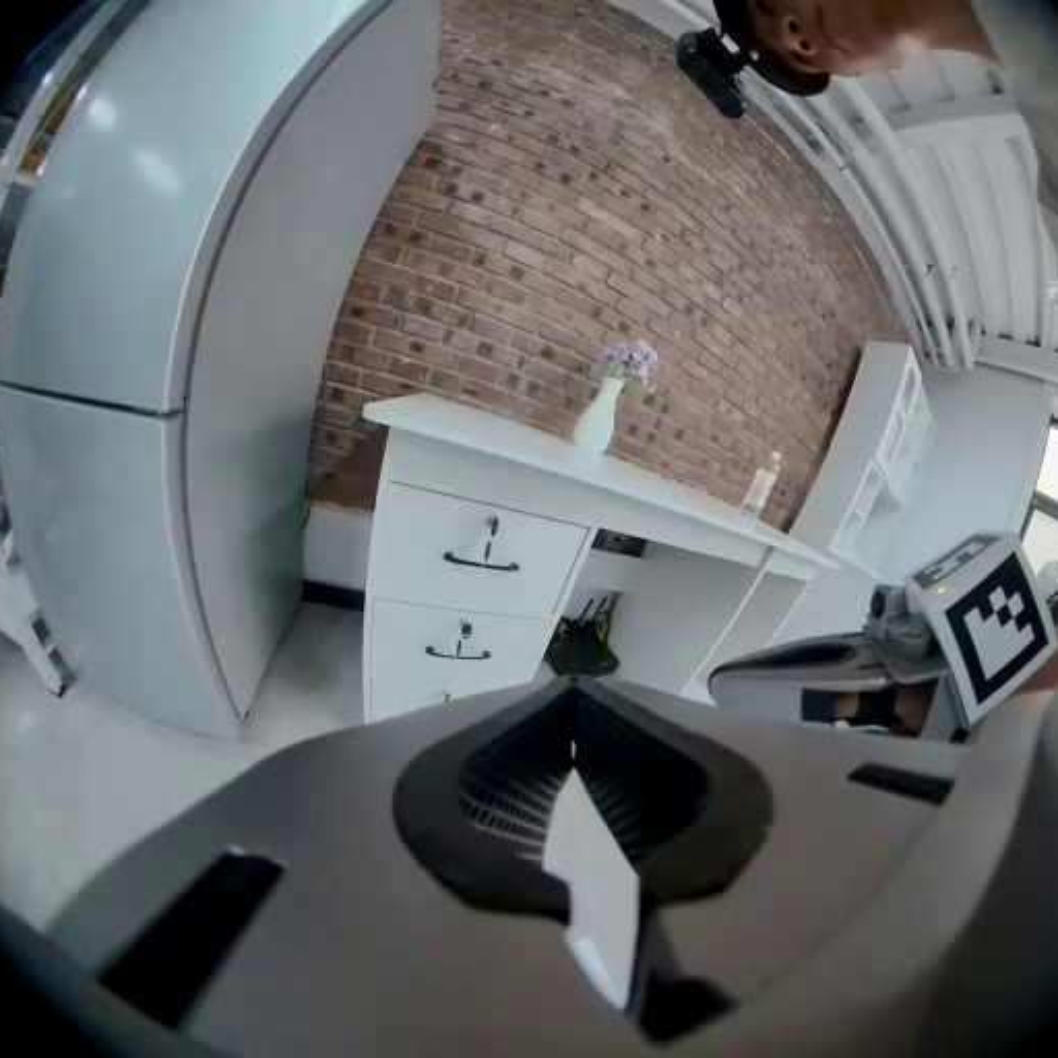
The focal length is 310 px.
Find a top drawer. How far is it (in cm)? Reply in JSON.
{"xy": [439, 548], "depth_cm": 42.7}
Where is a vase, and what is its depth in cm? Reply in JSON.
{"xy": [596, 428], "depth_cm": 82.1}
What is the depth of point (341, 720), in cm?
57.6
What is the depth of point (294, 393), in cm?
52.0
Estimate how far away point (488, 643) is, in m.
0.531
